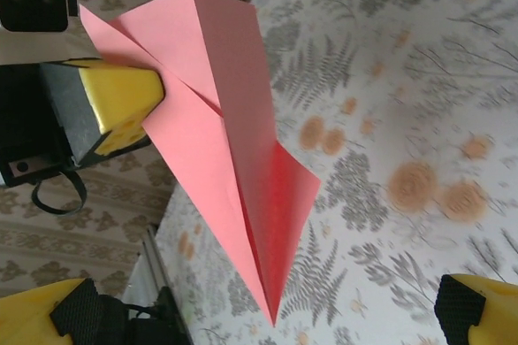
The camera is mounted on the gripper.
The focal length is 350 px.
To reach the paper seen at (212, 131), the hand has to go left.
In end-effector coordinates, the vertical delta from the gripper's pointing axis to the paper seen at (212, 131) is 10 mm up.
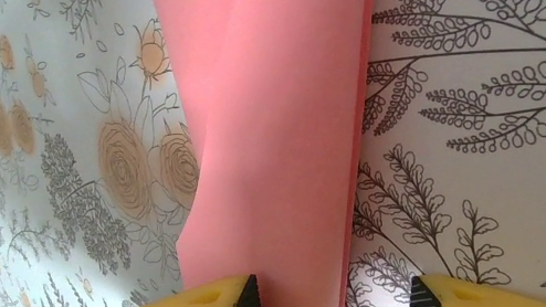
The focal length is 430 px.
To reach the pink paper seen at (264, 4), the hand has to go left.
In end-effector coordinates, the vertical delta from the gripper's pointing axis to the pink paper is 56 mm up.
